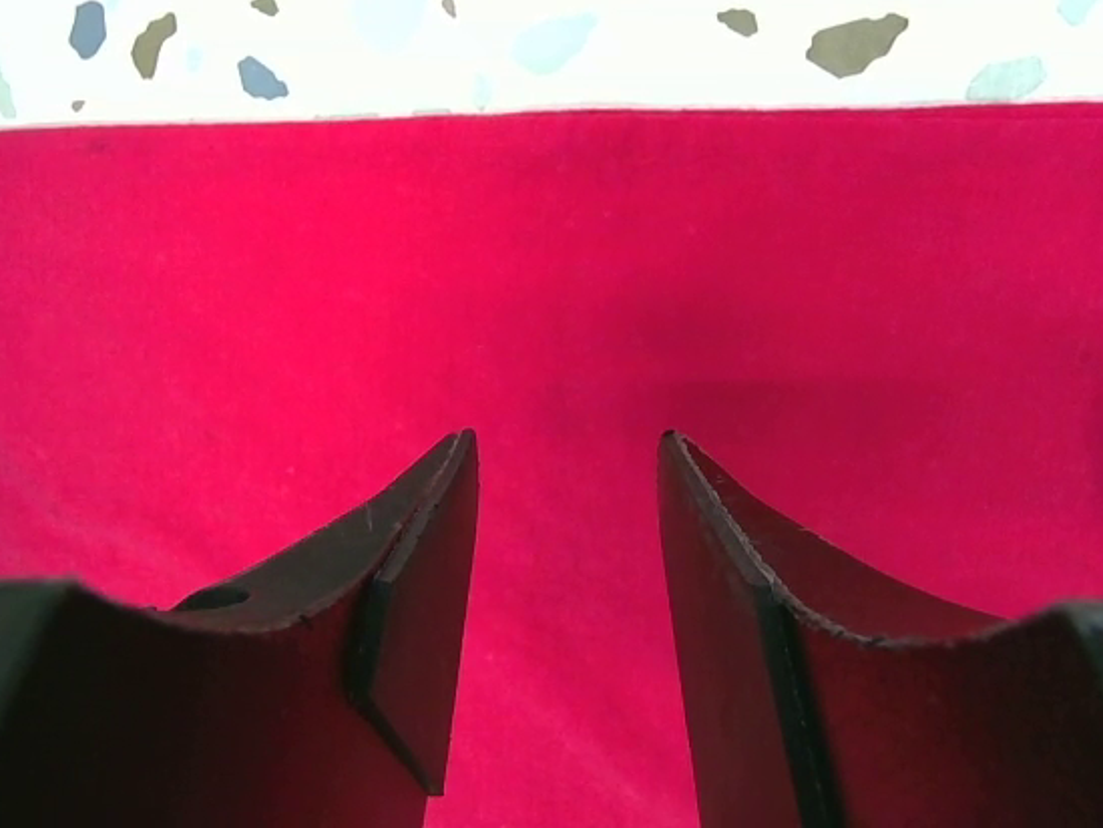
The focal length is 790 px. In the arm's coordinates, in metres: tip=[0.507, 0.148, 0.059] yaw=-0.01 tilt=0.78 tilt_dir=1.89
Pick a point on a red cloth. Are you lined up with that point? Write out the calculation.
Red cloth: at (921, 320)
Spot straight below the gripper: (619, 409)
Error right in the image ≈ 0.065 m
Error up in the image ≈ 0.023 m
Image right, in the arm's axes = (cos(yaw), sin(yaw)) = (cos(-0.01), sin(-0.01)) = (1.000, -0.010)
Image up, in the arm's axes = (-sin(yaw), cos(yaw)) = (0.010, 1.000)
Move = error right × image right + error up × image up = 0.065 × (1.000, -0.010) + 0.023 × (0.010, 1.000) = (0.065, 0.022) m
Target = tip + move = (0.507, 0.148) + (0.065, 0.022) = (0.572, 0.170) m
Length of the move = √(0.065² + 0.022²) = 0.069 m
Lined up (within 0.02 m)? 0.069 ≥ 0.02, so no
